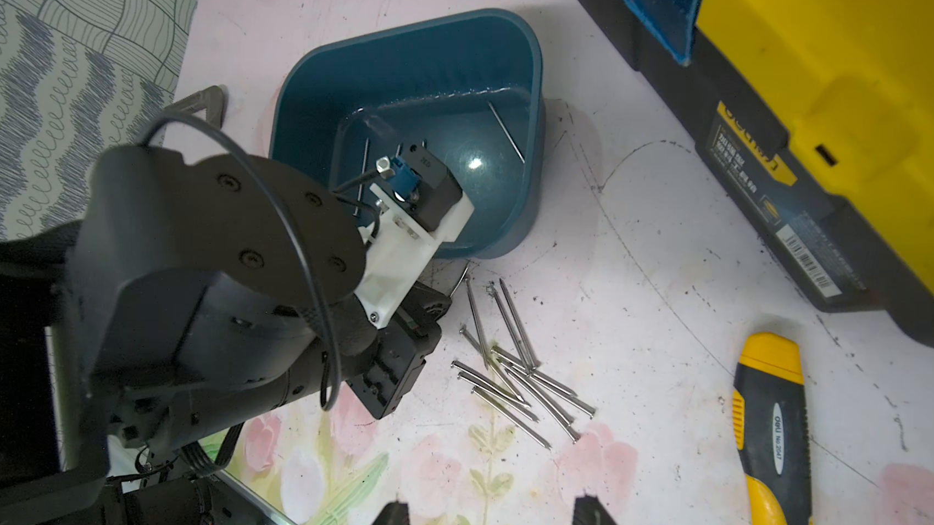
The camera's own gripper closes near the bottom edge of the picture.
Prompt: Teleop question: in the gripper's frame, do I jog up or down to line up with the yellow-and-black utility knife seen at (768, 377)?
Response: The gripper should go down.

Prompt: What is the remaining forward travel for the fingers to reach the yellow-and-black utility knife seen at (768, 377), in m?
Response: 0.116 metres ahead.

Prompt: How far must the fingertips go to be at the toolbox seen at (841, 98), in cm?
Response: Distance is 15.3 centimetres.

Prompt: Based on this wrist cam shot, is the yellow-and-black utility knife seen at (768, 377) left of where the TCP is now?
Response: no

